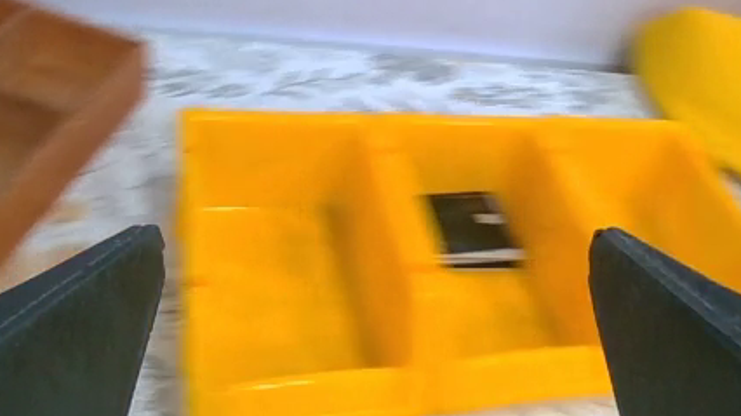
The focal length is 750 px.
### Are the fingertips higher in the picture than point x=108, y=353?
Yes.

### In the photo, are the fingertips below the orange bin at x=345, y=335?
No.

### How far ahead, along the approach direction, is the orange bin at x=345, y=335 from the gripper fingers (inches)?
4.5 in.

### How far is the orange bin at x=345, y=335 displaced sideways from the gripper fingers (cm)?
Left by 2.3 cm.

